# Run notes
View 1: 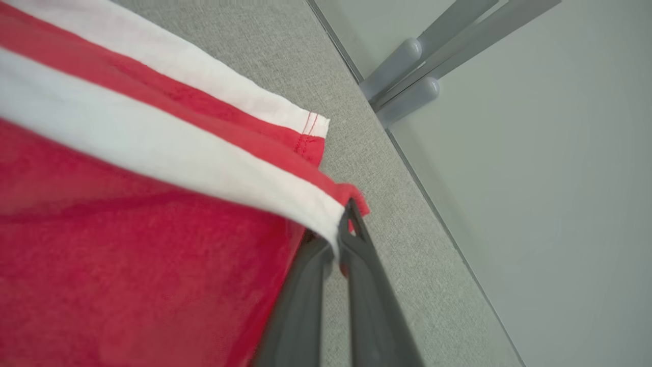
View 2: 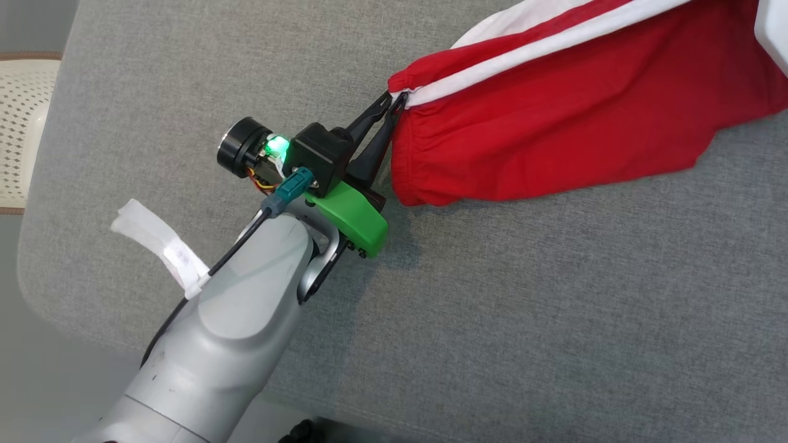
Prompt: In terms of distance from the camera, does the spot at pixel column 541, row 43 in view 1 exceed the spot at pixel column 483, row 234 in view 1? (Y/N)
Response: N

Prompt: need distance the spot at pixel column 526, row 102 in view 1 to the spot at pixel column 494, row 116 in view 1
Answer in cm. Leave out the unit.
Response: 4.4

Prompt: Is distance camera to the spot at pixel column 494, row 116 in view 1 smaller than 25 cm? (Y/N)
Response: N

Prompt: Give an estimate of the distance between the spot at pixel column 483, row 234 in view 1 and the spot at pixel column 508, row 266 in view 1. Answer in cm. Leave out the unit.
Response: 7.8

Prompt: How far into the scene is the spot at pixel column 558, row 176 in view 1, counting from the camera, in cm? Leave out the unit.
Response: 33.6

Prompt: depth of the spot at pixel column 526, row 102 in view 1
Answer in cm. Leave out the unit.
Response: 32.0

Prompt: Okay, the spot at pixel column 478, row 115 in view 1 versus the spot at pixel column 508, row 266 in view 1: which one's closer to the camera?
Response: spot at pixel column 478, row 115 in view 1

